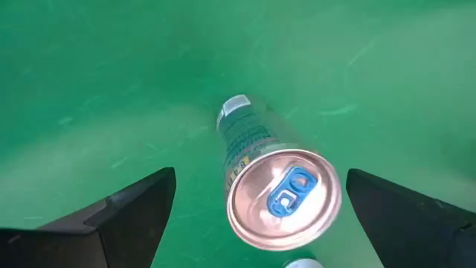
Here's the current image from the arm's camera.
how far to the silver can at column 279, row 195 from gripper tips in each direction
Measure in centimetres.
0.8 centimeters to the right, then 0.7 centimeters down, then 0.3 centimeters back.
